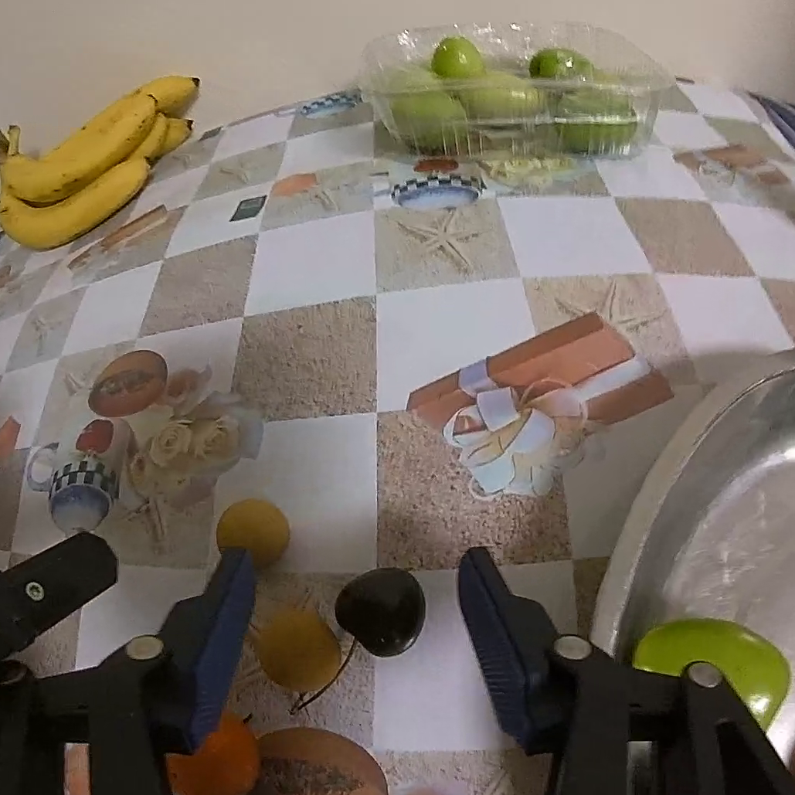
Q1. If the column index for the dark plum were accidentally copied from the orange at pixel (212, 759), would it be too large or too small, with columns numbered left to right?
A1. Too small.

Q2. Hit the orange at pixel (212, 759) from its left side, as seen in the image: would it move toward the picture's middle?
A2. Yes.

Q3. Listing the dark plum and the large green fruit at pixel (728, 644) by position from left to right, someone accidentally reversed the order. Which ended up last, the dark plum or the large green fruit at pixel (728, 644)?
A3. The dark plum.

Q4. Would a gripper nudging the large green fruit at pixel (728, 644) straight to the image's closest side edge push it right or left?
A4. Right.

